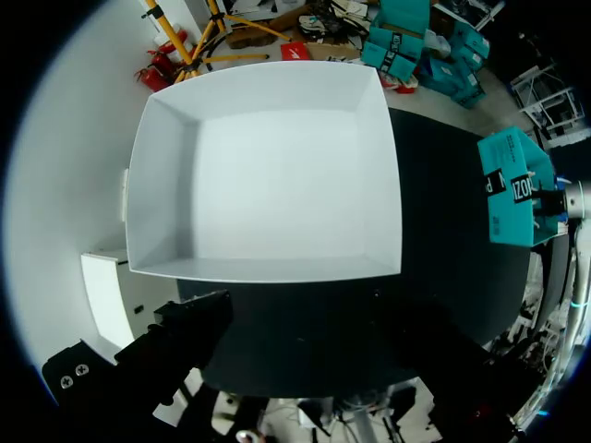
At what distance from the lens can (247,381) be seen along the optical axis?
13.76 inches

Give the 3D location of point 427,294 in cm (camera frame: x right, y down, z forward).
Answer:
(28.0, 15.1, 34.8)

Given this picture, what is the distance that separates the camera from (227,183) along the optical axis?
0.343 meters

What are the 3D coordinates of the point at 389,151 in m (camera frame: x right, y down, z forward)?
(0.112, -0.095, 0.216)

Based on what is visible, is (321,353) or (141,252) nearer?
(141,252)

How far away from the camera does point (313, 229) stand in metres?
0.345

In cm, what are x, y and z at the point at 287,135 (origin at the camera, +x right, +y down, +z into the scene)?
(-2.5, -17.4, 34.2)

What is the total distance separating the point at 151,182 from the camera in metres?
0.262

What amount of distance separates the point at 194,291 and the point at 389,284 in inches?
15.61

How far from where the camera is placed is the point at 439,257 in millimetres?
347

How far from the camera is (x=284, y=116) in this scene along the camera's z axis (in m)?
0.341

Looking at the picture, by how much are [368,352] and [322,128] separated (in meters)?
0.479

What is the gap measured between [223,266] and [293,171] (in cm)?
20.3

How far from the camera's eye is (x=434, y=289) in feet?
1.140

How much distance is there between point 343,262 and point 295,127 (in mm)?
261

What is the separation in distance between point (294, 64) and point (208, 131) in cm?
22.9

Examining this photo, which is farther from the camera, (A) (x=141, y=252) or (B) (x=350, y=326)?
(B) (x=350, y=326)

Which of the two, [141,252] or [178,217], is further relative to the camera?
[178,217]

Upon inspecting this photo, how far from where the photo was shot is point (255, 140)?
34.2cm

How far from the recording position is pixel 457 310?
34.8 centimetres

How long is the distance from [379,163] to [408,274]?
23.7cm
